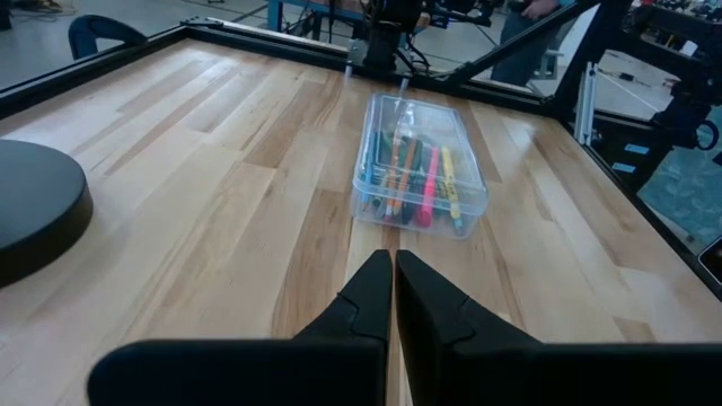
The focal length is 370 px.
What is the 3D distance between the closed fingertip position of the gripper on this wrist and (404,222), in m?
0.232

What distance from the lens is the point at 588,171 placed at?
20.84 inches

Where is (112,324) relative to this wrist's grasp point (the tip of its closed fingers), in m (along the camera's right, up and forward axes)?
(-0.162, -0.053, 0.110)

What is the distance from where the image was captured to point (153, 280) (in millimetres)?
250

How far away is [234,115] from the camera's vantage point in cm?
46.4

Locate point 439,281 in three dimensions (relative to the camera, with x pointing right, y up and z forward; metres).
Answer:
(0.017, -0.017, 0.083)

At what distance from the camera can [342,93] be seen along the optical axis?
59.7 centimetres

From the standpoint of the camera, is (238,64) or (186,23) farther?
(186,23)

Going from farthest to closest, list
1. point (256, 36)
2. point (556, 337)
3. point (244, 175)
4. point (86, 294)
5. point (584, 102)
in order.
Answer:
point (256, 36) → point (584, 102) → point (244, 175) → point (556, 337) → point (86, 294)

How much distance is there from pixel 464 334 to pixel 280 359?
0.036 m

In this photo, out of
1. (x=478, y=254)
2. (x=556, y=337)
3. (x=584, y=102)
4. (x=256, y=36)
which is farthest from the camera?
(x=256, y=36)

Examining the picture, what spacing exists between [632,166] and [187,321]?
845mm

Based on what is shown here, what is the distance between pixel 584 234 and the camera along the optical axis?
1.297ft

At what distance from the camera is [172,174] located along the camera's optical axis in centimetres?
34.6

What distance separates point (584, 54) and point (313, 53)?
48.7 cm

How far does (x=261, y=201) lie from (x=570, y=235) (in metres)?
0.321

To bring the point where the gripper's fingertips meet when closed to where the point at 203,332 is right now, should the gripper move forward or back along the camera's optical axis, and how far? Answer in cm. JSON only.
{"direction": "forward", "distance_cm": 11.7}

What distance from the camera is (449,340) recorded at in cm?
5.9

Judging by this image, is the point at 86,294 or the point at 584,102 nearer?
the point at 86,294

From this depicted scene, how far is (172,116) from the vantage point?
1.416 feet

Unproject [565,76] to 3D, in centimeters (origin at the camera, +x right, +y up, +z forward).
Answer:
(36.9, 23.7, 66.1)

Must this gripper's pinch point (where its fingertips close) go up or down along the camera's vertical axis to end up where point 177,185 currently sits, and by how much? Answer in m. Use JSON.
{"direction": "up", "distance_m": 0.038}

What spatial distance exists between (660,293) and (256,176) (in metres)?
0.402

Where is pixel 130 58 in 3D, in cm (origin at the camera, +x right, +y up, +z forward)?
(-34.8, 22.1, 54.0)

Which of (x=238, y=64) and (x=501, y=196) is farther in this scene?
(x=238, y=64)

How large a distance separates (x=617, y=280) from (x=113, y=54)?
682 millimetres

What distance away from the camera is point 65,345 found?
205 millimetres
